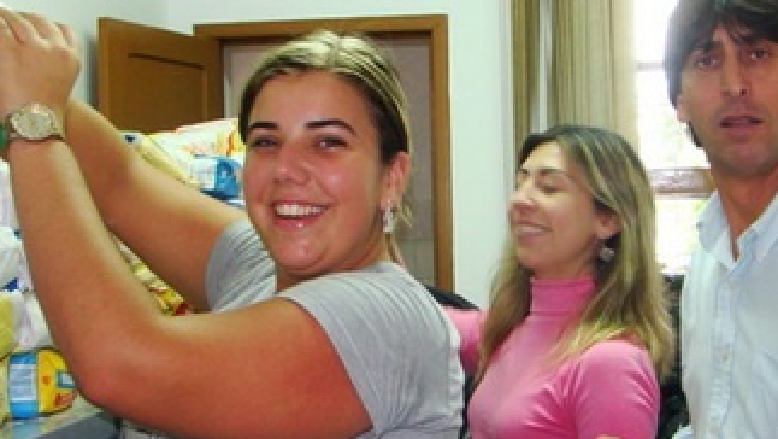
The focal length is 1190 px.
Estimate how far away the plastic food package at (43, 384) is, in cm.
153.2
